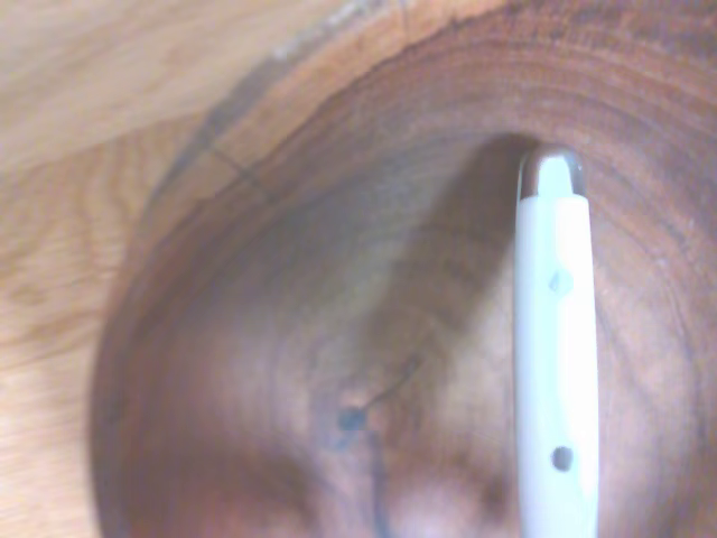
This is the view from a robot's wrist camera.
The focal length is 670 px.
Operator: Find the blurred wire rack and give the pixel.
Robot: There isn't a blurred wire rack in this view.
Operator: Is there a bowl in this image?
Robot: Yes.
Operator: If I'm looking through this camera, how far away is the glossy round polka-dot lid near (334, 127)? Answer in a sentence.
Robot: The camera can't see the glossy round polka-dot lid from here.
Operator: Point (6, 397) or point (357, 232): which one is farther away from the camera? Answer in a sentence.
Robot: That's point (6, 397).
